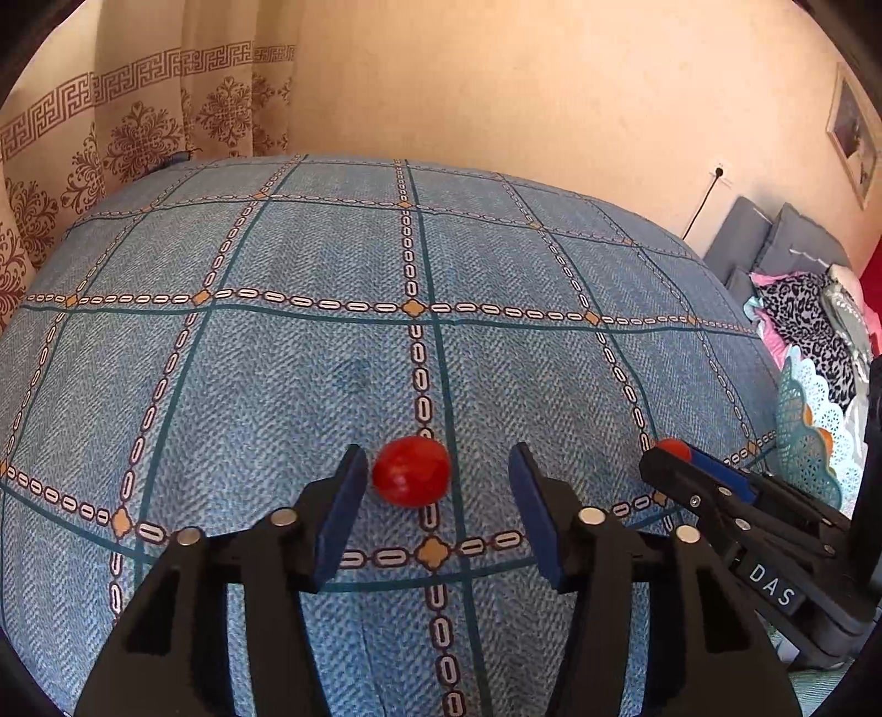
Would the blue cloth seen at (231,322) be on the right or left hand side of a person facing the camera head-on?
A) left B) right

B

Turning the image 90 degrees clockwise, in which half would the blue cloth seen at (231,322) land, top or bottom?
A) bottom B) top

B

